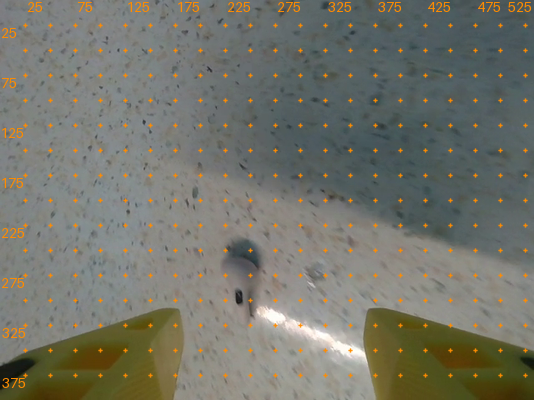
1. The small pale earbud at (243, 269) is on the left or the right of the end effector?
Looks like left.
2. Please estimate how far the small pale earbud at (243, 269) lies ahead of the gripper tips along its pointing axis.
The small pale earbud at (243, 269): 0.046 m.
